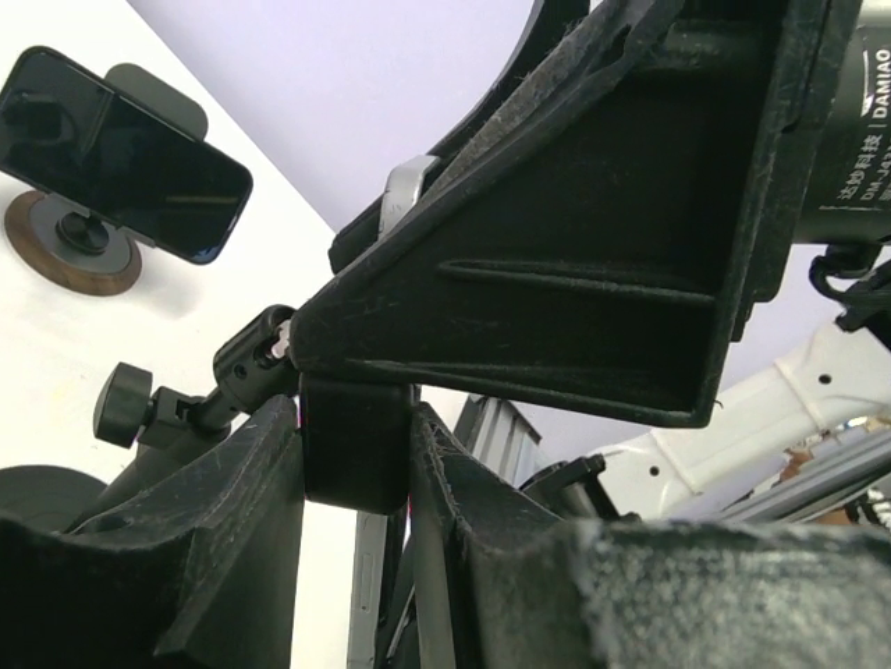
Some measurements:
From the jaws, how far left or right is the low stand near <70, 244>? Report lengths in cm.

20.5cm to the left

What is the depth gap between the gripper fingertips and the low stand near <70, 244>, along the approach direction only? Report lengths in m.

0.224m

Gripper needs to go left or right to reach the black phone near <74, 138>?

left

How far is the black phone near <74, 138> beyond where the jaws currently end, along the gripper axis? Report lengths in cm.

23.1cm

